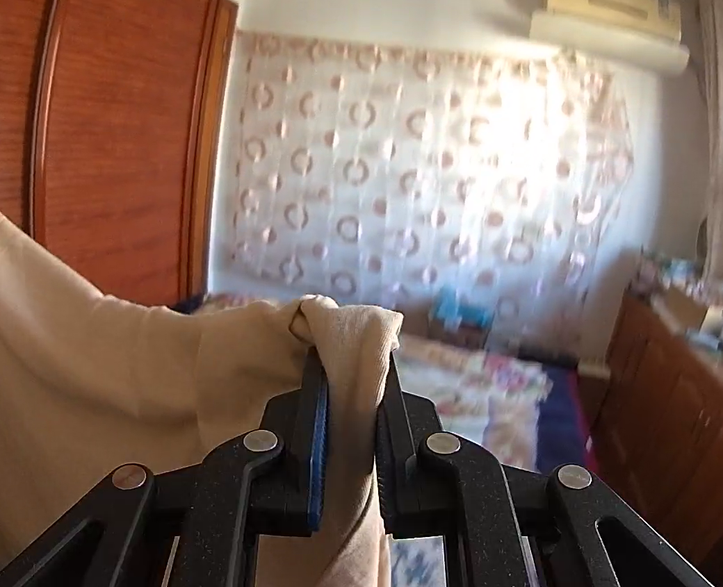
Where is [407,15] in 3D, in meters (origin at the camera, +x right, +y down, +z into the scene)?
(0.262, -1.479, 1.944)

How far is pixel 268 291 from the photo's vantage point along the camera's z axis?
2569 mm

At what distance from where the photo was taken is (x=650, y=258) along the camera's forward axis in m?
1.792

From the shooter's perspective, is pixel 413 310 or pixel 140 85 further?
pixel 413 310

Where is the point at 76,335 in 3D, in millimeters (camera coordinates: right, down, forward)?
(-120, 21, 153)

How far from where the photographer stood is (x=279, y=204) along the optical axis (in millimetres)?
2407

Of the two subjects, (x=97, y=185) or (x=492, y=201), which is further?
(x=492, y=201)

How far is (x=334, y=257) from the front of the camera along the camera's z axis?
2.408 metres

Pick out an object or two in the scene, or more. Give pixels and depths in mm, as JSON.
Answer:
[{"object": "garment", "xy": [80, 357], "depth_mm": 149}]

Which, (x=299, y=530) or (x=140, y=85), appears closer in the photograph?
(x=299, y=530)

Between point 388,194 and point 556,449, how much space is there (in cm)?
156.9

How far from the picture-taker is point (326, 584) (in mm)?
102

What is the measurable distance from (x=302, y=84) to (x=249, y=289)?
127.4 cm

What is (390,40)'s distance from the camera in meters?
2.005

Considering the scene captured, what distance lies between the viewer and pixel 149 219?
1.325 metres

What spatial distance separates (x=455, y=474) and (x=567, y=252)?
7.354 feet

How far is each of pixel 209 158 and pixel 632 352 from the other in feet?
8.375

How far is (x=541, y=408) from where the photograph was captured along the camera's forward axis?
1306 mm
